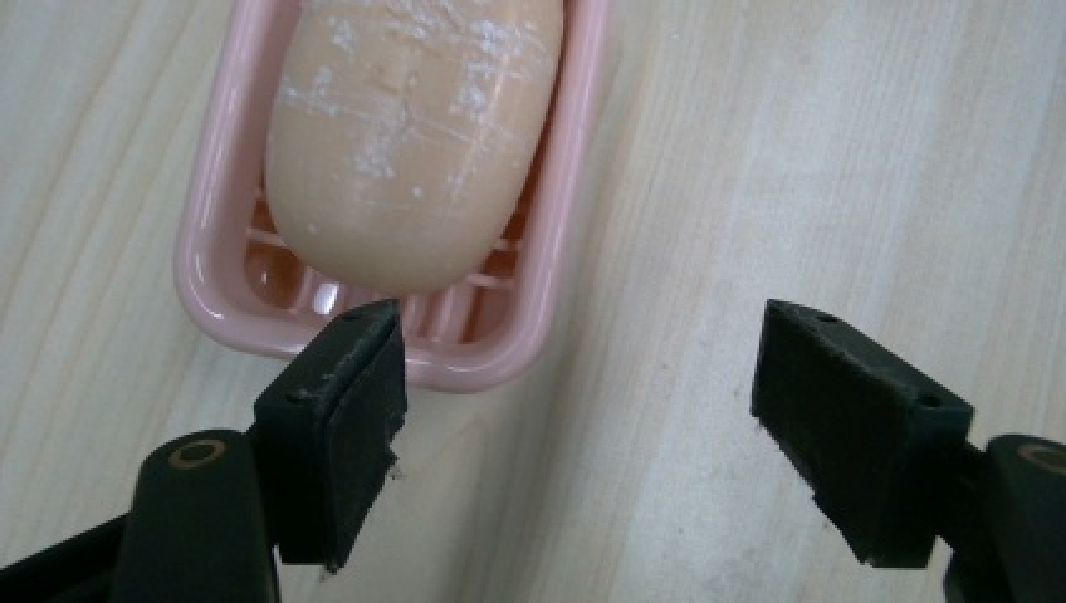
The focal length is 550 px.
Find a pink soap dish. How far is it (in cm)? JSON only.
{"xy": [260, 300], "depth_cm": 13.1}
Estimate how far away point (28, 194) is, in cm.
15.4
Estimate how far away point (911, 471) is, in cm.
6.7
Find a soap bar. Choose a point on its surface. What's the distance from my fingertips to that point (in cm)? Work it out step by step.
Where the fingertips would meet: at (579, 338), depth ≈ 11.4 cm
Soap bar: at (413, 101), depth ≈ 11.0 cm
Ahead = object depth - fingertip depth = 11.0 - 11.4 = -0.4 cm
Right of the fingertips ≈ -3.4 cm
Down from the fingertips ≈ -4.8 cm
Total distance = sqrt(ahead^2 + right^2 + down^2) = sqrt((-0.4)^2 + (-3.4)^2 + (-4.8)^2) = 5.9 cm
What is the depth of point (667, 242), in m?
0.154
